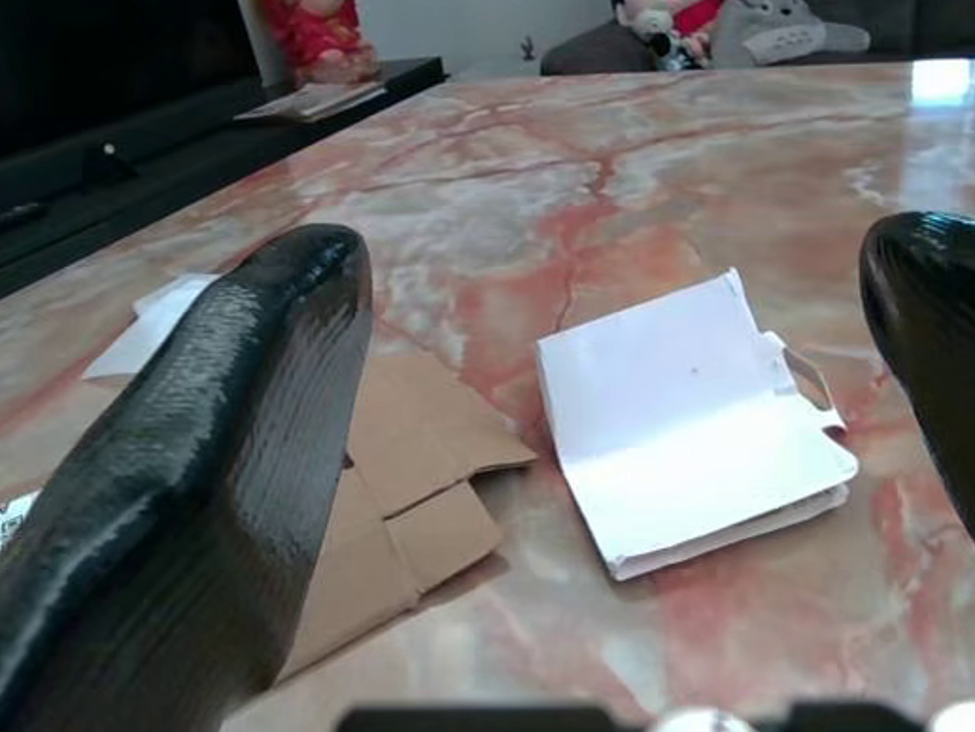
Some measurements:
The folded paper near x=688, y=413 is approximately 93 mm in width.
